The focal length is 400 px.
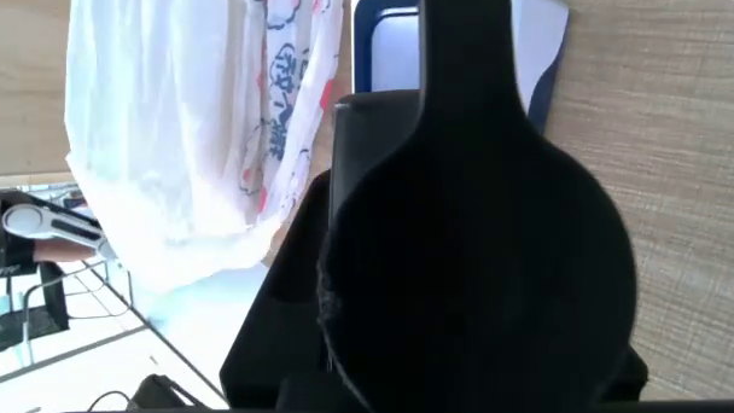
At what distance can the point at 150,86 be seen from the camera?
334 mm

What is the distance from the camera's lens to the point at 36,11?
541mm

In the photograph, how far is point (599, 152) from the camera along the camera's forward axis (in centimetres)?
20.5

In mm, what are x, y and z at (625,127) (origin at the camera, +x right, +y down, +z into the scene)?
(130, -40, 196)

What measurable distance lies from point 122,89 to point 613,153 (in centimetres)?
35.2

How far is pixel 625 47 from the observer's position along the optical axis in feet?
0.63

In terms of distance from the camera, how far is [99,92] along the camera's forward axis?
0.31 m

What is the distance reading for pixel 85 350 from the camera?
261.4cm

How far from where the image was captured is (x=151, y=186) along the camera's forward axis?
0.37 m

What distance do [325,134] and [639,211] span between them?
23.1 cm

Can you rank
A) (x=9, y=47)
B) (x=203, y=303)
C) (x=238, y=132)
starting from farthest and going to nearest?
(x=203, y=303), (x=9, y=47), (x=238, y=132)

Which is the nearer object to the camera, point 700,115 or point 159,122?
point 700,115

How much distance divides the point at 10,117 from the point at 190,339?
226.7cm

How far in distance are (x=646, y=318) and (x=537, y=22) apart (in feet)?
0.51

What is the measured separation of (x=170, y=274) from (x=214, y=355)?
2.27 meters

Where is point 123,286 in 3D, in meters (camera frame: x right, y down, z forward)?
(-1.899, 0.627, 3.074)

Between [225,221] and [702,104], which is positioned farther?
[225,221]

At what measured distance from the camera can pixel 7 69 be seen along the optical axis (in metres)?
0.54

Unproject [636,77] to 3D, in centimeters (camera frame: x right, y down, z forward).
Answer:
(13.2, -6.3, 19.1)

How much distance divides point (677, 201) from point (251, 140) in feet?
1.10

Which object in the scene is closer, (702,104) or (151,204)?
(702,104)

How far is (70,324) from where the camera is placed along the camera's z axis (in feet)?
9.09

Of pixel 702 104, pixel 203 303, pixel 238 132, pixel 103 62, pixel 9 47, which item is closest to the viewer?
pixel 702 104
